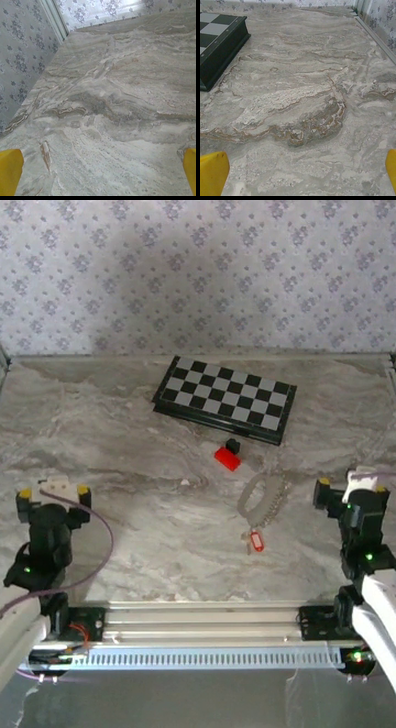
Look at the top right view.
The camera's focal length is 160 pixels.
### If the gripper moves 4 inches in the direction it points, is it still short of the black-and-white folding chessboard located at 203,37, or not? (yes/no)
Yes

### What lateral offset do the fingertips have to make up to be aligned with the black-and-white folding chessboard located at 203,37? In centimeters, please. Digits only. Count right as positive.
-17.8

